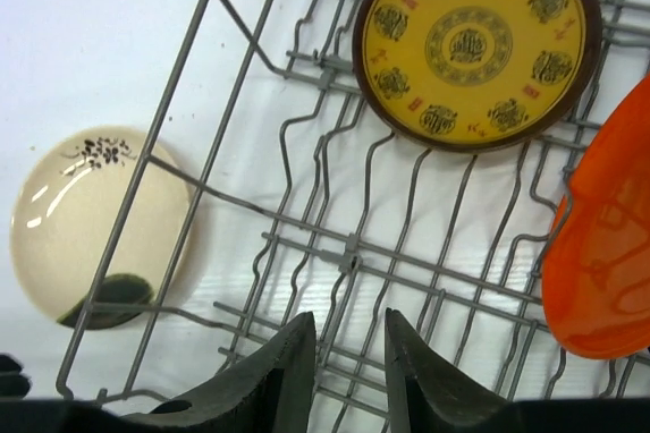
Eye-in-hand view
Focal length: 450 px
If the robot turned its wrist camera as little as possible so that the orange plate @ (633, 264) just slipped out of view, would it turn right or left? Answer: left
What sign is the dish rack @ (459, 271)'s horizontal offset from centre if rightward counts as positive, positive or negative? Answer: positive
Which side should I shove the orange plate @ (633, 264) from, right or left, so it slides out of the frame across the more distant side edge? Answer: right
